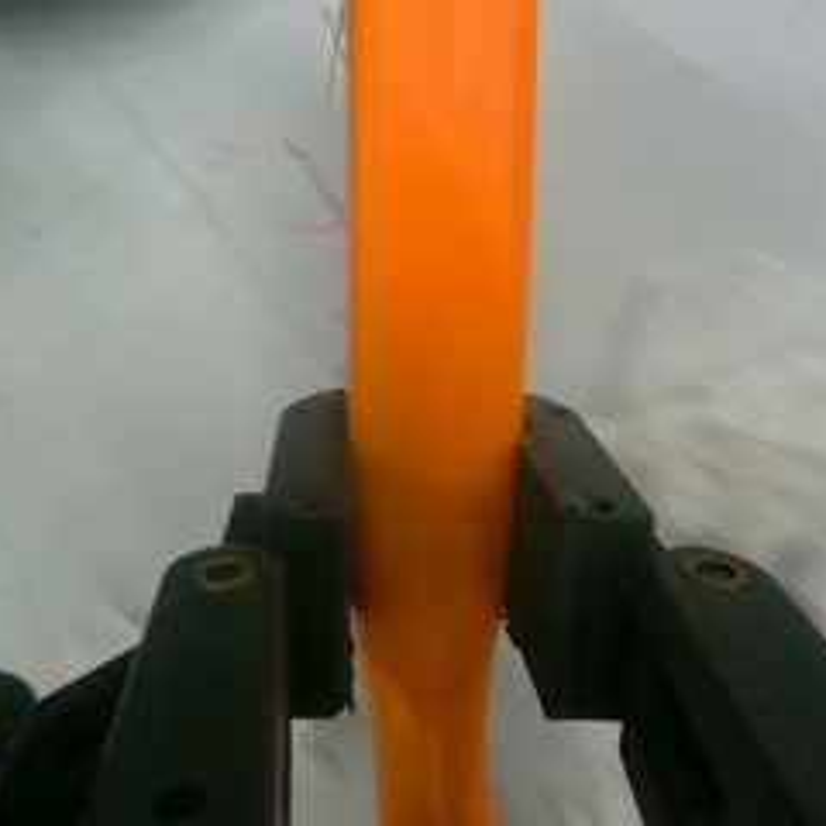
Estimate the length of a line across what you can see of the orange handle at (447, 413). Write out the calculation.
Real span ≈ 2.1 cm
Edges: (349, 413), (521, 413)
Span in the image = 521 - 349 = 172 px
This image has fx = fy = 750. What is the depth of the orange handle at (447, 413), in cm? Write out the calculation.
Depth = focal length · real span / span in the image = 750 · 2.1 / 172 = 9.2 cm
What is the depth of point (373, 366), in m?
0.09
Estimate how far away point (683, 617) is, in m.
0.07
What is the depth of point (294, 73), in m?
0.21
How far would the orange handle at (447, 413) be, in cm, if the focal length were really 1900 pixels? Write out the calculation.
Depth = focal length · real span / span in the image = 1900 · 2.1 / 172 = 23.2 cm
